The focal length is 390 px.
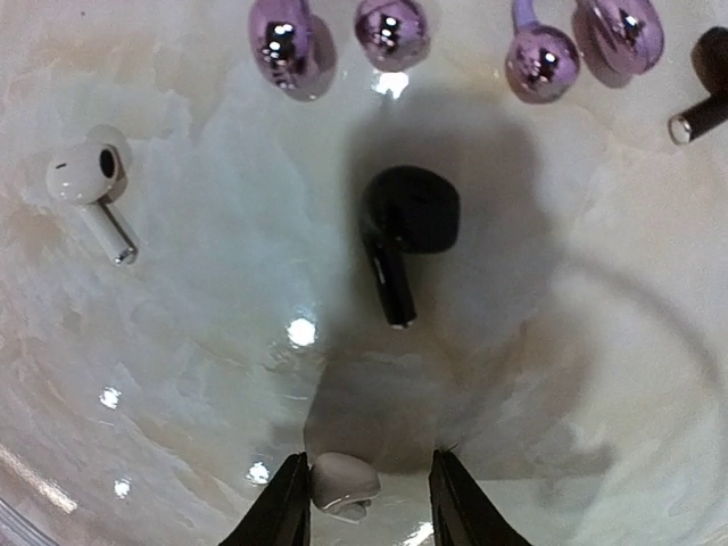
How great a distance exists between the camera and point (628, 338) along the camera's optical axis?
3.01 inches

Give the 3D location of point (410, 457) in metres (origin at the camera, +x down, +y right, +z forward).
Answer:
(0.049, 0.012, 0.094)

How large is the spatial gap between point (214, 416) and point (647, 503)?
0.483ft

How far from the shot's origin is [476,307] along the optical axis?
79mm

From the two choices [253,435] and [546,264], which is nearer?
[546,264]

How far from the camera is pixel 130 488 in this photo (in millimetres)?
122

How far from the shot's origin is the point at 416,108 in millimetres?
68

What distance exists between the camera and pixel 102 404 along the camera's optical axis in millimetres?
106

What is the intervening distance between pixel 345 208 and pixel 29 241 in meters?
0.103

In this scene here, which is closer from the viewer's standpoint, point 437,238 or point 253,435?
point 437,238

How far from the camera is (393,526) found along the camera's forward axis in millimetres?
105

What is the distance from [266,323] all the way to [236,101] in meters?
0.049

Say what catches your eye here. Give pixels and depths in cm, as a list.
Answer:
- black stemmed earbud (405, 228): 6.3 cm
- small white earbud (345, 481): 9.0 cm
- white stemmed earbud (90, 182): 7.0 cm

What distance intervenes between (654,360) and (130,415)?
0.507 ft

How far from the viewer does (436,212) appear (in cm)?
6.4

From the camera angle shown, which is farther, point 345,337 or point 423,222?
point 345,337

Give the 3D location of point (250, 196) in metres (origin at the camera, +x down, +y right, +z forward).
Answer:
(-0.016, -0.024, 0.077)

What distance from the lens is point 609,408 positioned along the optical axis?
8.3 centimetres
